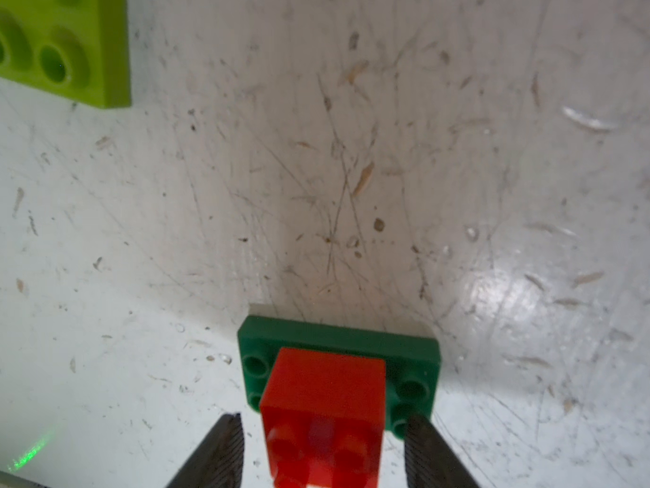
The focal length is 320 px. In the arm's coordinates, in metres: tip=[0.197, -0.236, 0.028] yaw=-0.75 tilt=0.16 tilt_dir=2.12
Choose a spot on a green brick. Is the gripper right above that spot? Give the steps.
Green brick: pixel (33, 26)
Spot straight below the gripper: (323, 432)
Gap right in the picture ≈ -0.069 m
Gap up in the picture ≈ 0.100 m
Picture right, in the arm's axes = (cos(yaw), sin(yaw)) = (cos(-0.75), sin(-0.75)) = (0.732, -0.682)
Picture up, in the arm's axes = (-sin(yaw), cos(yaw)) = (0.682, 0.732)
Move = gap right · picture right + gap up · picture up = -0.069 · (0.732, -0.682) + 0.100 · (0.682, 0.732) = (0.018, 0.120) m
Goal = tip + move = (0.197, -0.236) + (0.018, 0.120) = (0.215, -0.116) m
Length of the move = √(0.018² + 0.120²) = 0.121 m
Lined up (within 0.02 m)? 0.121 ≥ 0.02, so no
